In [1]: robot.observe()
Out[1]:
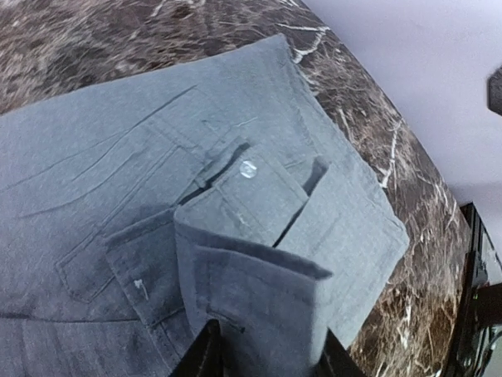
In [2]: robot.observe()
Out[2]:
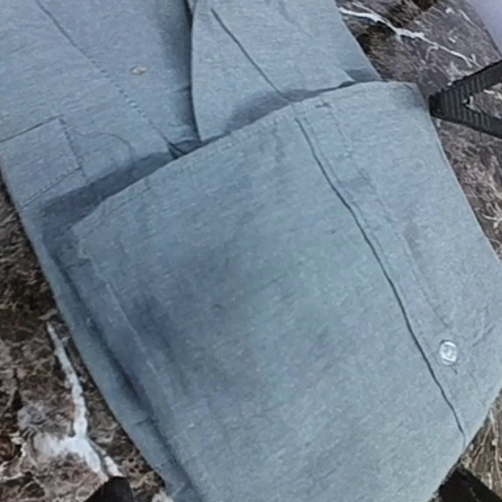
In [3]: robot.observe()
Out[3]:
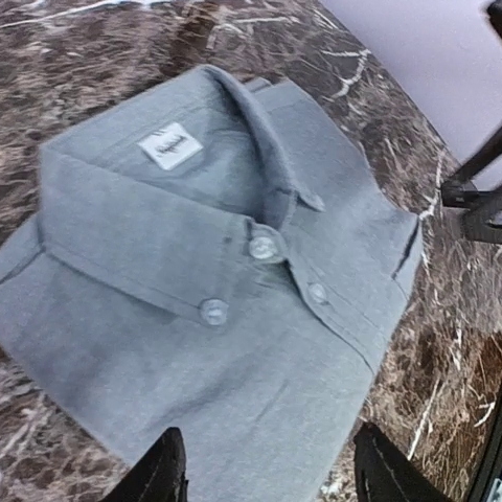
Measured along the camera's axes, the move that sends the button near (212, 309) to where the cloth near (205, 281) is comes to 4 mm left, 12 mm up and 2 mm forward.
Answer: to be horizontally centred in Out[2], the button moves left.
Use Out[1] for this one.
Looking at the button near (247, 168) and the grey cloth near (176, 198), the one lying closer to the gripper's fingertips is the grey cloth.
